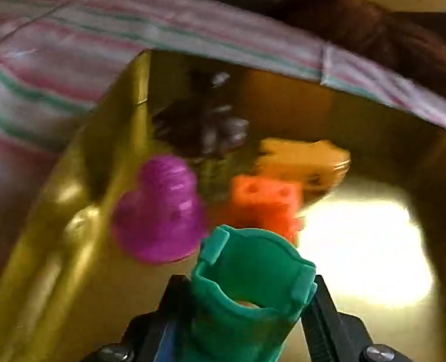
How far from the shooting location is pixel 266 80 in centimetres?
27.6

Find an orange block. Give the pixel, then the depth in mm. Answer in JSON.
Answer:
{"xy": [266, 201], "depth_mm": 211}

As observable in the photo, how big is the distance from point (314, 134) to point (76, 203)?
0.652 feet

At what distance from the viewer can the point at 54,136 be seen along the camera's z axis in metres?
0.253

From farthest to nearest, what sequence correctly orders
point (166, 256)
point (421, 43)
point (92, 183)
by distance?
point (421, 43) → point (92, 183) → point (166, 256)

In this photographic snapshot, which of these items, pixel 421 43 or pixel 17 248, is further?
pixel 421 43

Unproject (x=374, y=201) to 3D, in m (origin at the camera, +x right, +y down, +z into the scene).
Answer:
(0.117, 0.016, 0.266)

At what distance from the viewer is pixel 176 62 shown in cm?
27.2

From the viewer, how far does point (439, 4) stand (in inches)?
31.52

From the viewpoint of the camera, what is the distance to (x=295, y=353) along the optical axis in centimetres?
17.6

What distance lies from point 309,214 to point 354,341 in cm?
16.5

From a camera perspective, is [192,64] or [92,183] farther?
[192,64]

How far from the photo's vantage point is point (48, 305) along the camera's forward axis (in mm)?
163

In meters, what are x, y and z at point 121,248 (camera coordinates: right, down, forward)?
(-0.058, 0.038, 0.199)

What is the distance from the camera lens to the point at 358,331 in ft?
0.284

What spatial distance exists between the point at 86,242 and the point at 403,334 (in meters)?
0.199

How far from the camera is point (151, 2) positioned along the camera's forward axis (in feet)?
1.481

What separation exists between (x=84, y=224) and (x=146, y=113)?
4.64 inches
